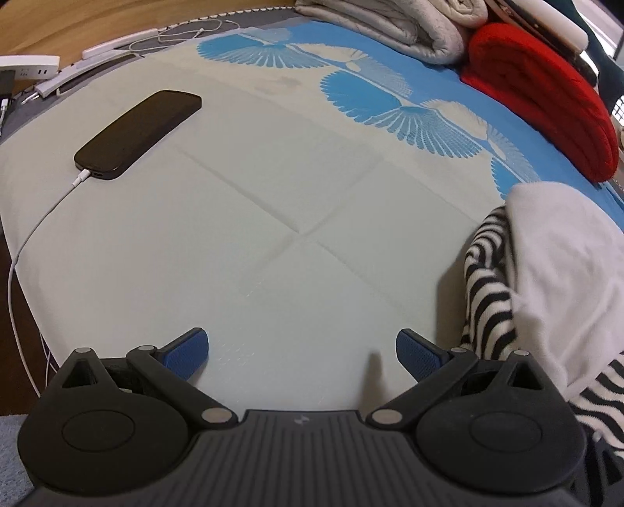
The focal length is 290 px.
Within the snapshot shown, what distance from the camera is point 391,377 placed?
174 millimetres

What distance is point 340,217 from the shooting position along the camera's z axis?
0.790 feet

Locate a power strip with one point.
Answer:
(27, 66)

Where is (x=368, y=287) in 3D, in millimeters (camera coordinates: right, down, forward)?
(47, 19, 208)

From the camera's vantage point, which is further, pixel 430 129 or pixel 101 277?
pixel 430 129

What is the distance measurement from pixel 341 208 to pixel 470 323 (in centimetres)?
14.0

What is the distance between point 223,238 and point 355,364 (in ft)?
0.42

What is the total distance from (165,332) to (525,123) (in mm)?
915

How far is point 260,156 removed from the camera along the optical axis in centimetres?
26.8

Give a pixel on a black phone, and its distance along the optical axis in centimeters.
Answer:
(136, 132), 25.9 centimeters

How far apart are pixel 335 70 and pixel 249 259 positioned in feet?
1.36

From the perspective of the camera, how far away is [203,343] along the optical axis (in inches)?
5.47

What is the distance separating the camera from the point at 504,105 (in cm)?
58.3

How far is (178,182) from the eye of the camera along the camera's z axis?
0.769 ft

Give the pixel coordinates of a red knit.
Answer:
(546,97)

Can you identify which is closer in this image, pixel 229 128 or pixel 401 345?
pixel 401 345

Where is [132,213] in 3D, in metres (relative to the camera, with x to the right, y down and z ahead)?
(-0.143, -0.040, 0.209)

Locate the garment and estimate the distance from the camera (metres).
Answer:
(491,307), 0.159 metres

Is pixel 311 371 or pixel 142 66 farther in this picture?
pixel 142 66

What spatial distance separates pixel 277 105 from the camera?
1.076 feet

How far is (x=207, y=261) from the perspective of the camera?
0.650 ft
